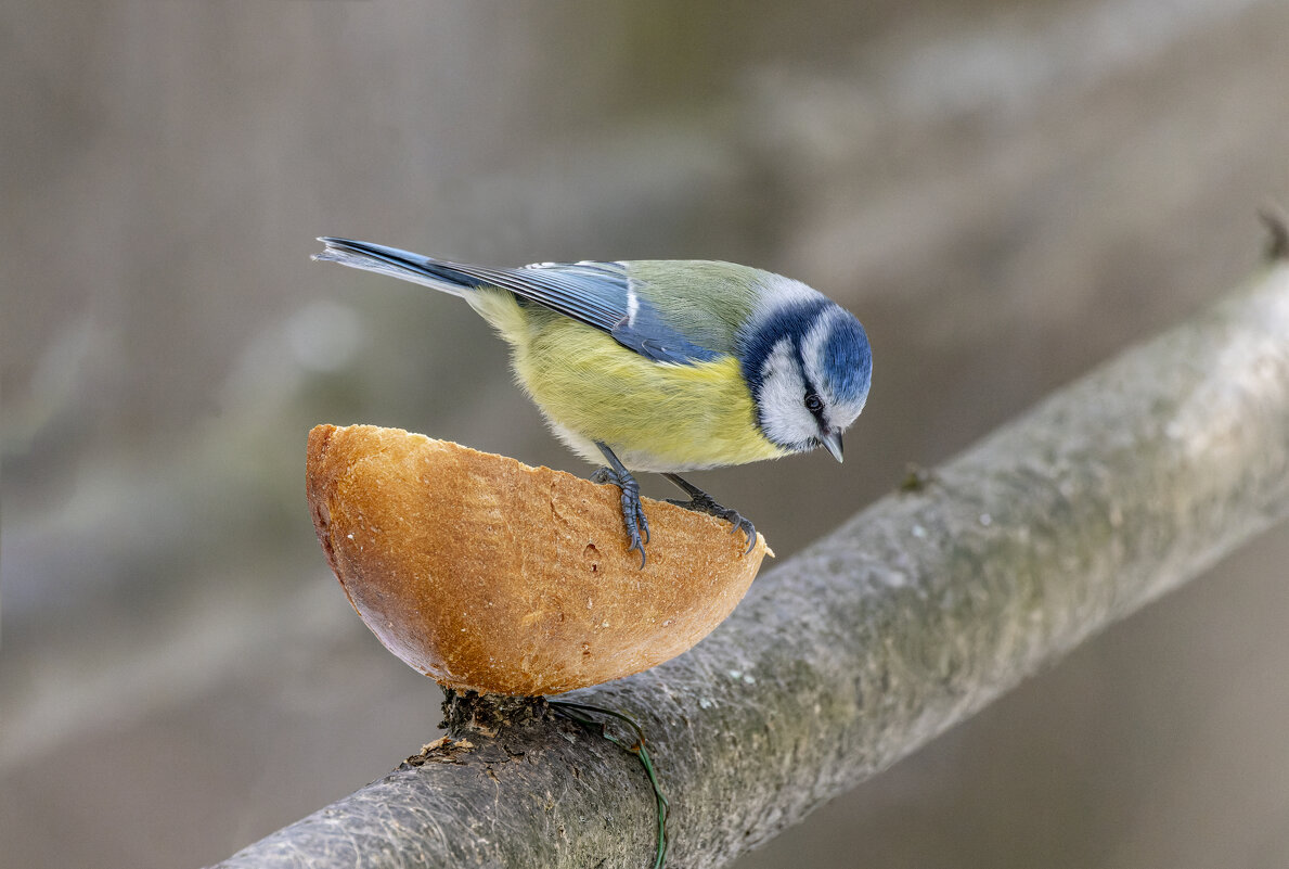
<question>Let me know the length of the half loaf of bread at (512, 565). (Unit: mm)</question>
<answer>About 75 mm</answer>
<question>Let me know the length of the blue tit bird at (661, 361). (Unit: mm)</question>
<answer>About 119 mm</answer>
<question>Can you see whether the blue tit bird at (661, 361) or the half loaf of bread at (512, 565) is farther from the camera?</question>
<answer>The blue tit bird</answer>
